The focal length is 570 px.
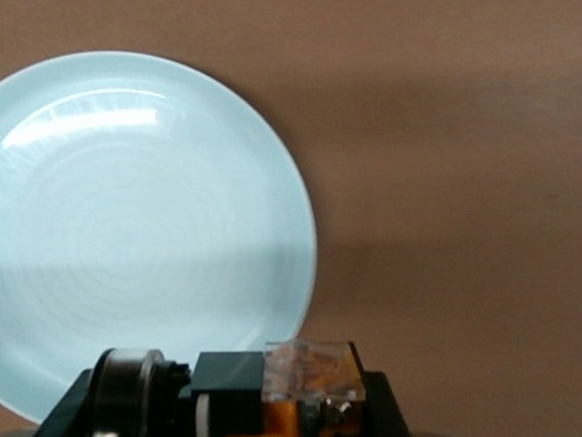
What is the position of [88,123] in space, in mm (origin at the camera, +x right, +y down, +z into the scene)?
(-95, -45, 260)

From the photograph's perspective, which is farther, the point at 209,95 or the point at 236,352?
the point at 209,95

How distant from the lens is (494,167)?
0.290 metres

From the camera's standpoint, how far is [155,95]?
0.259 metres

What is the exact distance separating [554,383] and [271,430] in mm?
242

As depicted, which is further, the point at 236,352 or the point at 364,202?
the point at 364,202

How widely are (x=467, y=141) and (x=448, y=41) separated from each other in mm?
50

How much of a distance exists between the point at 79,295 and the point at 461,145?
0.204 m

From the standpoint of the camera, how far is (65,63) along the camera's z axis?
9.65 inches

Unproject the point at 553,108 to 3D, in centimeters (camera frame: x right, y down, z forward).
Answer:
(13.2, -5.5, 28.7)

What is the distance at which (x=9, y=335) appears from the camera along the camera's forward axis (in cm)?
27.4

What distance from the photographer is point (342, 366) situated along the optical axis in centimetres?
14.0

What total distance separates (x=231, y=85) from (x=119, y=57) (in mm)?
53

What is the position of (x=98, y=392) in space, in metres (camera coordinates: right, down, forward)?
(-0.046, 0.042, 0.135)

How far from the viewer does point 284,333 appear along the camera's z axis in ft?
0.918

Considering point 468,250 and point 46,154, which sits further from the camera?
point 468,250

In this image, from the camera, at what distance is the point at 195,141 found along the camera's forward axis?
26.5 centimetres

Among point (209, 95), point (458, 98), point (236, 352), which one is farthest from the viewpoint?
point (458, 98)

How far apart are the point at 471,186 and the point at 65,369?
225 millimetres

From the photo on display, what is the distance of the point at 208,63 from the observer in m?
0.266

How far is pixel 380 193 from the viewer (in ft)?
0.939

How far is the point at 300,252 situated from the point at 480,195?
0.320 feet

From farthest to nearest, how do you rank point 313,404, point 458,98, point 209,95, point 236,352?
1. point 458,98
2. point 209,95
3. point 236,352
4. point 313,404
